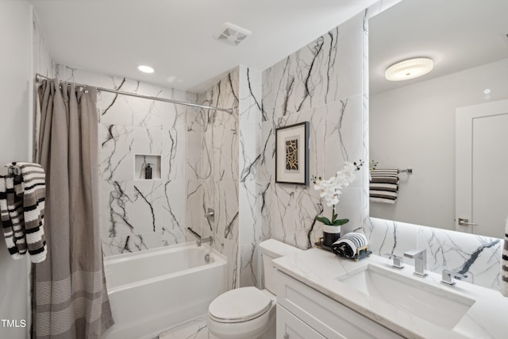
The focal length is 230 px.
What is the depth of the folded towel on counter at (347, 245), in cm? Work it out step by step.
Opposite edges: (331, 245), (367, 245)
Physical size ≈ 21.4 cm
Size in the image = 367 - 331 = 36 px
Distance from the camera = focal length × physical size / size in the image = 230 × 21.4 / 36 = 136.7 cm
